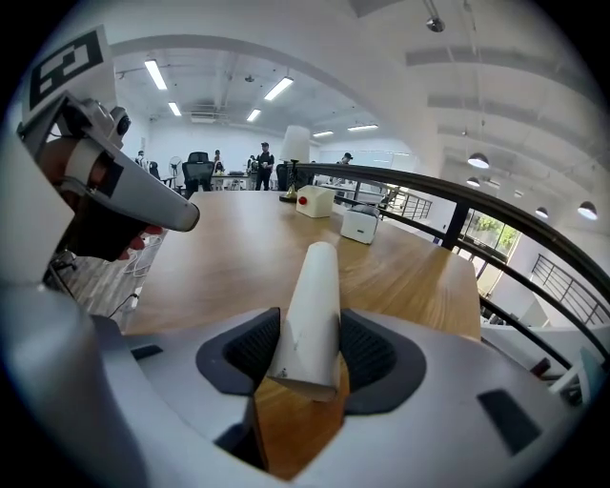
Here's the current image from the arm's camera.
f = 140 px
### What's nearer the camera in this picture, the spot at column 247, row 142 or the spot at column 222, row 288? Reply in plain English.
Should be the spot at column 222, row 288.

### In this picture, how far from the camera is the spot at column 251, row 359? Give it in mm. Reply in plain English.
Depth: 64 millimetres.

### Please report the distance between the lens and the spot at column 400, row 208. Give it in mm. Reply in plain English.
Around 3716 millimetres.

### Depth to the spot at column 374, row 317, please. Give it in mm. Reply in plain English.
About 77 millimetres from the camera.

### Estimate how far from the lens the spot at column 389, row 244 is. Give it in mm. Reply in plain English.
393 millimetres from the camera.

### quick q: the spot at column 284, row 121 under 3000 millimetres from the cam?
No

